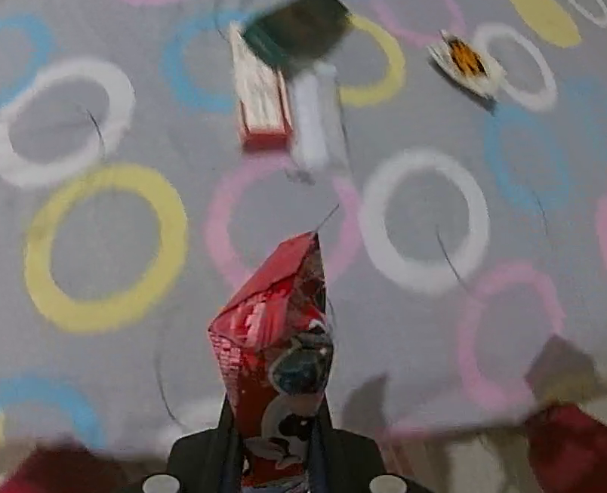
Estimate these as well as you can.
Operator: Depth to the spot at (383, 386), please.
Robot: 27.9 cm.
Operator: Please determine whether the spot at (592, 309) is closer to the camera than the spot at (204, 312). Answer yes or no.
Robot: No.
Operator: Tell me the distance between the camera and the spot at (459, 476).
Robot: 69.8 cm.
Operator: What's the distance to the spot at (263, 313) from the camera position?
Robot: 9.0 cm.
